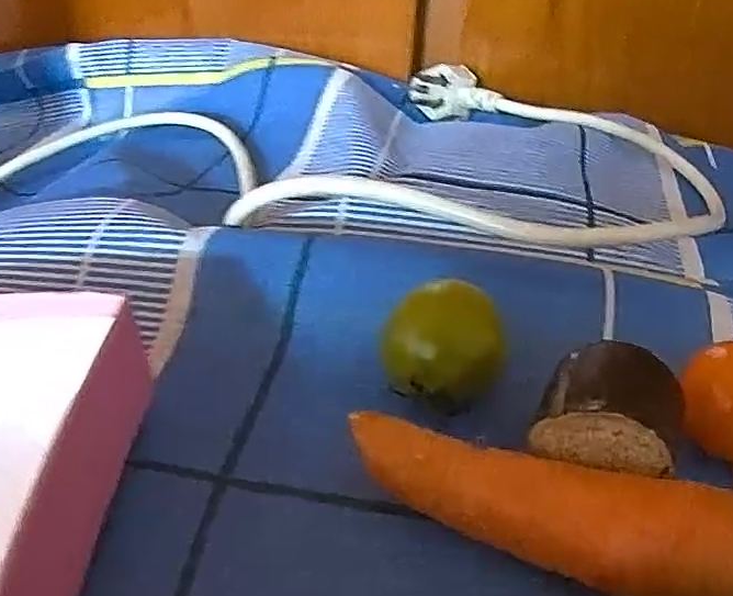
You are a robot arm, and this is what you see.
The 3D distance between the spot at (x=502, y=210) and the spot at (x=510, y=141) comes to 6.5 centimeters.
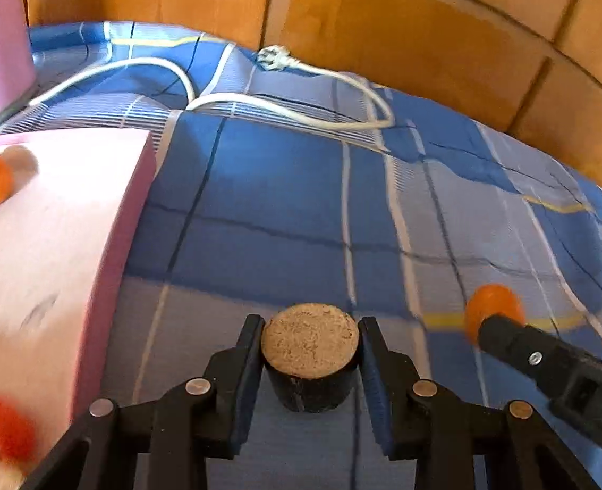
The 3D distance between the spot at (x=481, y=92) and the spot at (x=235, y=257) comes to 42.3 centimeters.
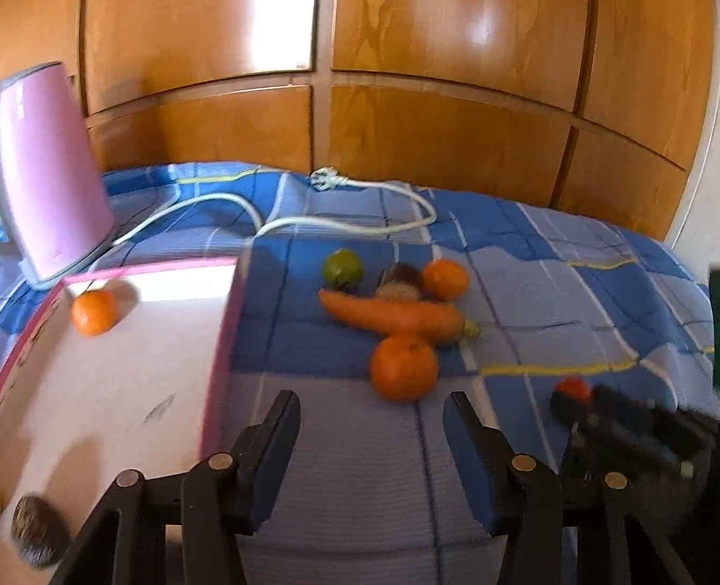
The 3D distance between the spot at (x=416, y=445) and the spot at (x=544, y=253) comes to 28.5 centimeters.
